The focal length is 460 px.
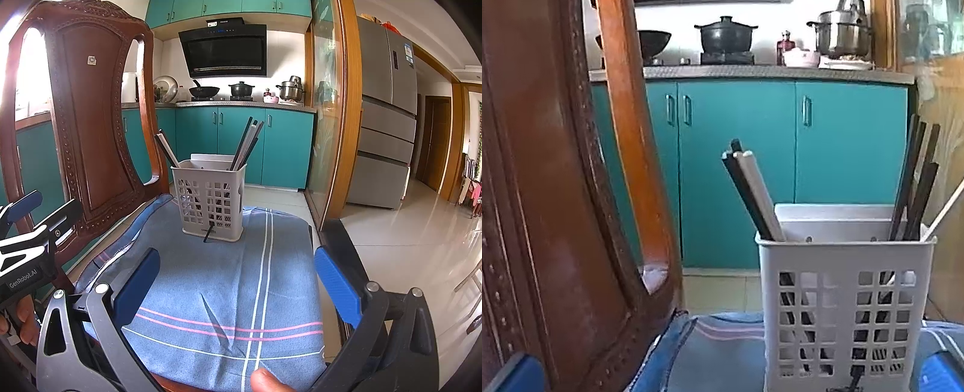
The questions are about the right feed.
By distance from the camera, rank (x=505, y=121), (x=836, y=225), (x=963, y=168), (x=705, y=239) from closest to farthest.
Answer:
(x=505, y=121)
(x=836, y=225)
(x=963, y=168)
(x=705, y=239)

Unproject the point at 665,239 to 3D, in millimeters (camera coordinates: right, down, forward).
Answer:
(-57, 42, 449)

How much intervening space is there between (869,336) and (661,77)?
140.2cm

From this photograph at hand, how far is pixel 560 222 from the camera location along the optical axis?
27.6 centimetres

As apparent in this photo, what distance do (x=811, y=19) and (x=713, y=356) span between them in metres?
1.879

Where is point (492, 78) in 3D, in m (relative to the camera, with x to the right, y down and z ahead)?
(-0.125, -0.066, 0.225)

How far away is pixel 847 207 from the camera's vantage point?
41.2 centimetres

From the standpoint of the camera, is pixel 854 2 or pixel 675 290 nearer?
pixel 675 290

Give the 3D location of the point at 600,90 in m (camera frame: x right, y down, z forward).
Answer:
(-0.451, -0.391, 1.639)

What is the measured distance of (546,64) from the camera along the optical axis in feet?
0.932

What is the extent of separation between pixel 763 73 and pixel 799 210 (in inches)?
48.86

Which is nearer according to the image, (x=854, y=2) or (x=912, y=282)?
(x=912, y=282)

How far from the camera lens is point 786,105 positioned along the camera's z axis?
1.599 metres

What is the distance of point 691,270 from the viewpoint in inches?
69.17

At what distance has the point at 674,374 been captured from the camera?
394mm

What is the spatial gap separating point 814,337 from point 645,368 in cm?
14.9

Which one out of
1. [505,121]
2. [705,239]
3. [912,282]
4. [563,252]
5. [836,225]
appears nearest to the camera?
[505,121]

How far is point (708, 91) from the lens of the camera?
160.9 centimetres

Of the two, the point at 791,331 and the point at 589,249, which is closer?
the point at 589,249

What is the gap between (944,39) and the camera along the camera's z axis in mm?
1274

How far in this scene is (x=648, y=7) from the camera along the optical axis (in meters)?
2.003

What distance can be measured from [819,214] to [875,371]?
149 mm

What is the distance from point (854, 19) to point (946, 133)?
0.784 metres
